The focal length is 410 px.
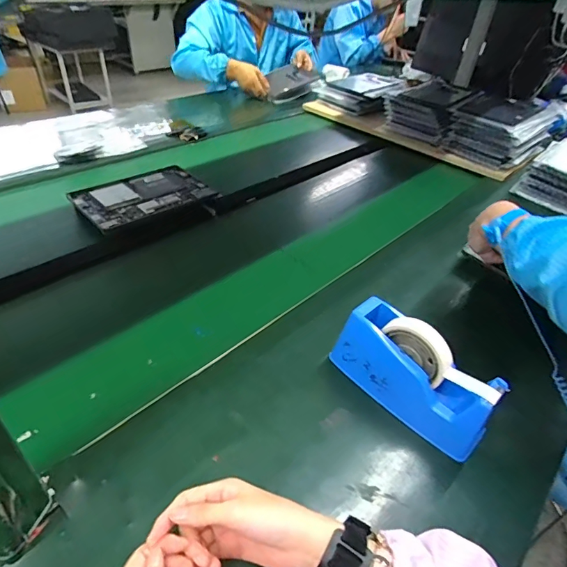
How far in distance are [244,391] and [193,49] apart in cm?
135.5

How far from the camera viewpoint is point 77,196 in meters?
0.78

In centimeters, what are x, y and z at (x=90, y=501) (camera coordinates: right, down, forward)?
(-18.8, 21.2, 40.2)

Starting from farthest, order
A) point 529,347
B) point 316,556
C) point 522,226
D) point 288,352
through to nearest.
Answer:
point 529,347 → point 288,352 → point 522,226 → point 316,556

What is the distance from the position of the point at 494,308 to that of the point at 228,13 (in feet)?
4.40

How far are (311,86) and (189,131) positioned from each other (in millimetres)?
475

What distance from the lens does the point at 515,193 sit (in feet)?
3.20

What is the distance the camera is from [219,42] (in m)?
1.50

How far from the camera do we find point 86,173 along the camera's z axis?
92.2 cm

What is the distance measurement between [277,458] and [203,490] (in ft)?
0.35

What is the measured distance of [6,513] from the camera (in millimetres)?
321

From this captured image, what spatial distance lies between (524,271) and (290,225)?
0.51 metres

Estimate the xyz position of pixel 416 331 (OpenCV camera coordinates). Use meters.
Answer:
(0.157, 0.056, 0.487)

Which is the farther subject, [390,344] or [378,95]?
[378,95]

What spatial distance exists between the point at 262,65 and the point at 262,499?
1.65m

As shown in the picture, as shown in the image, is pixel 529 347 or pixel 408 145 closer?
pixel 529 347

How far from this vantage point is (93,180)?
920 millimetres

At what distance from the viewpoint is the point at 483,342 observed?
0.79m

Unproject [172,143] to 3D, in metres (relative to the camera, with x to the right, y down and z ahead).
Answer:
(-0.283, -0.356, 1.052)

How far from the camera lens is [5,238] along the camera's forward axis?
0.73m

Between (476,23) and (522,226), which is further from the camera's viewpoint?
(476,23)

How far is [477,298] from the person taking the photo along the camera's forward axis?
775 millimetres

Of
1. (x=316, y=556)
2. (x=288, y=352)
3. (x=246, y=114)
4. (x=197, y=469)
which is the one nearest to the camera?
(x=316, y=556)
